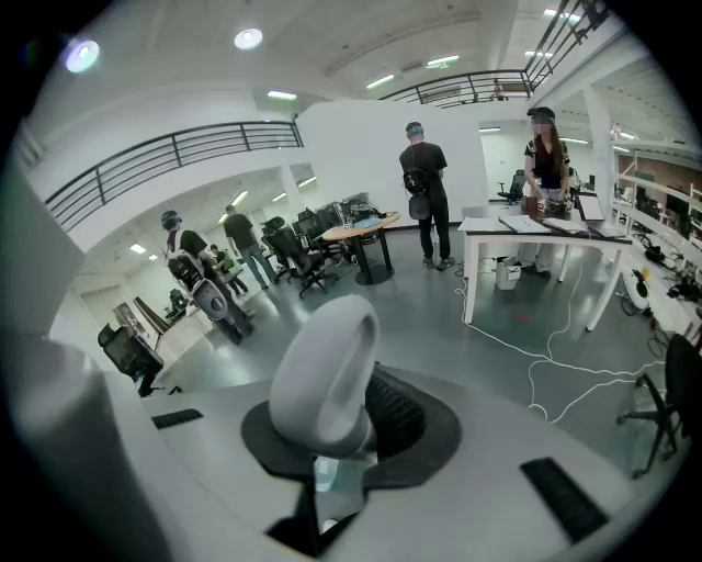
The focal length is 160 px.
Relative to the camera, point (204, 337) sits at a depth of 248.8 centimetres.
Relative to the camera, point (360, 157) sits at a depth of 350.2 centimetres.
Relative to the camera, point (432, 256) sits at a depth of 238.8 centimetres.
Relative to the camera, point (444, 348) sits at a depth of 109.9 centimetres.
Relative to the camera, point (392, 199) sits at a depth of 370.7 centimetres.
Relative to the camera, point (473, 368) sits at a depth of 88.5 centimetres.
